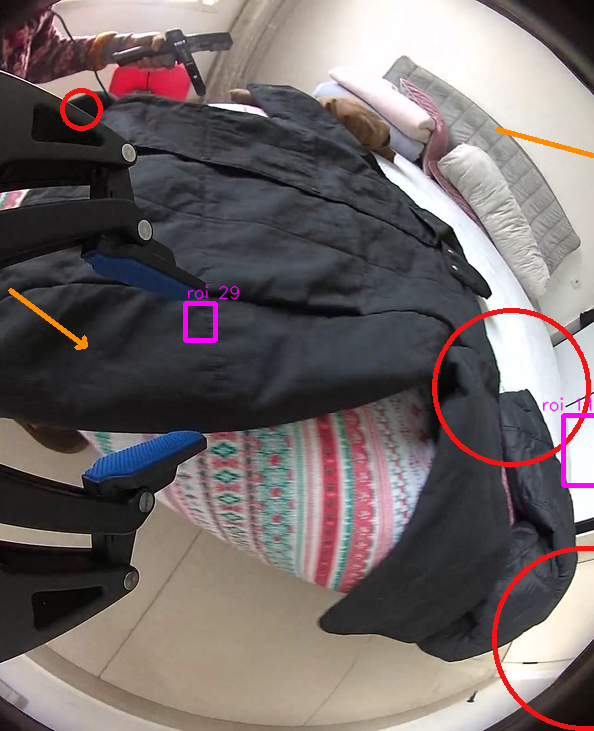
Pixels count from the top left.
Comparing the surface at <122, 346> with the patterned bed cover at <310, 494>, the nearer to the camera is the surface at <122, 346>.
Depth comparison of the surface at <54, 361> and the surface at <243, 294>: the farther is the surface at <243, 294>.
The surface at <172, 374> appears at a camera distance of 6 in.
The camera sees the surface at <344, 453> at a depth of 8 in.
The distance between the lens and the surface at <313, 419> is 8 in.
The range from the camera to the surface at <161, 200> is 8 in.
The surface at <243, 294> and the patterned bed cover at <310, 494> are 6 in apart.
